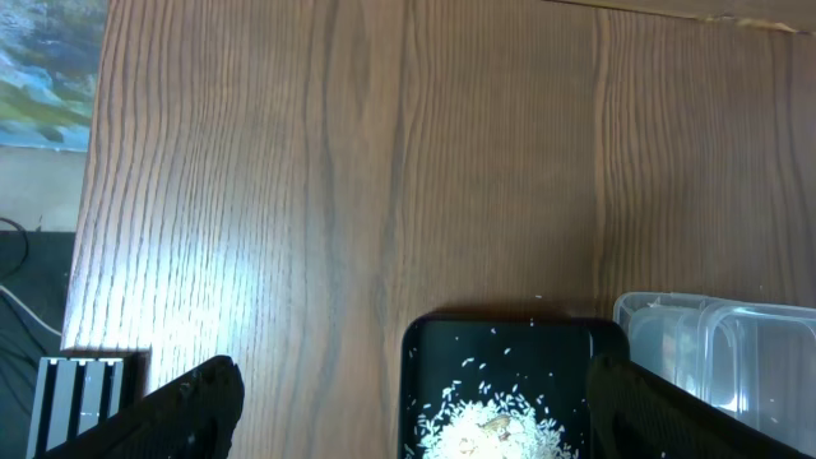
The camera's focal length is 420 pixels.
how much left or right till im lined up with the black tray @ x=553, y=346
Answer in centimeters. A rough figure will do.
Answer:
13 cm to the right, more or less.
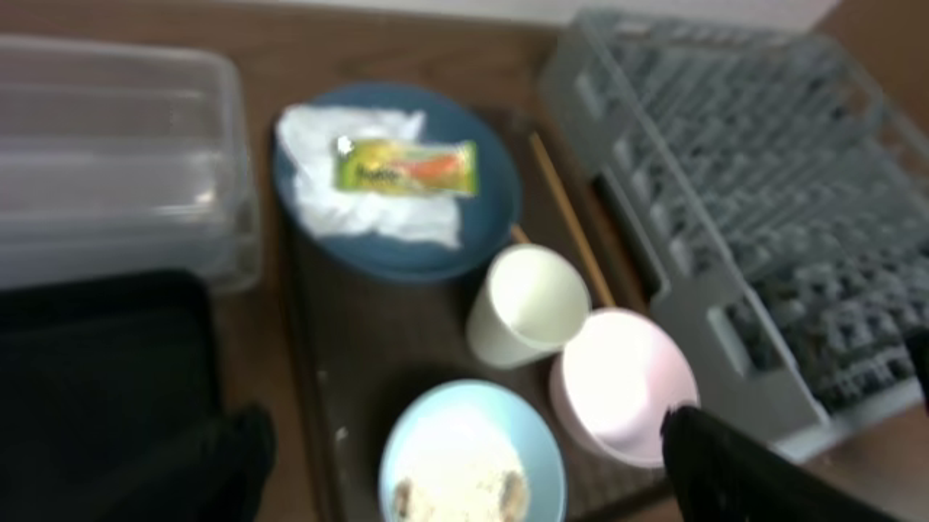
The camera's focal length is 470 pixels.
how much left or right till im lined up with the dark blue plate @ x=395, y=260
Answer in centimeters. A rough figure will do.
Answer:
6 cm to the left, more or less.
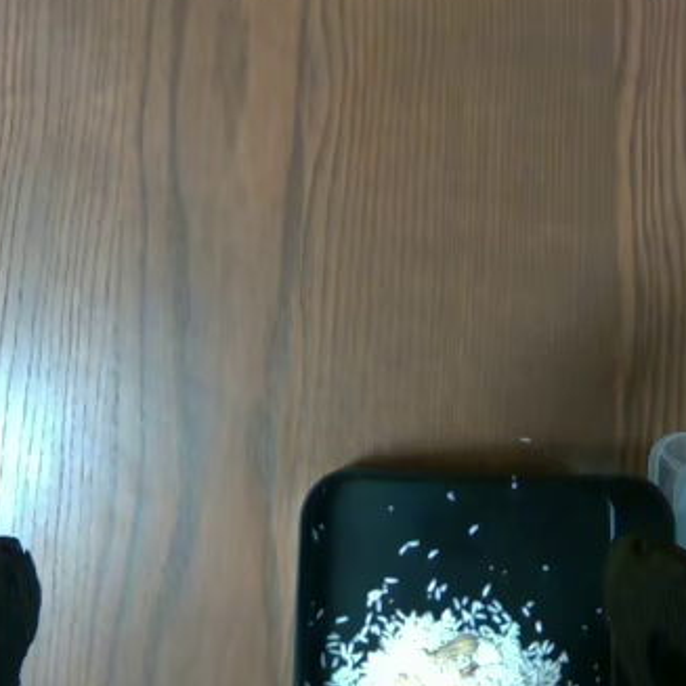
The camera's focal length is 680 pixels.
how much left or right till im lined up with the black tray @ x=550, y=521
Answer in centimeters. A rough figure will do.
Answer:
13 cm to the right, more or less.
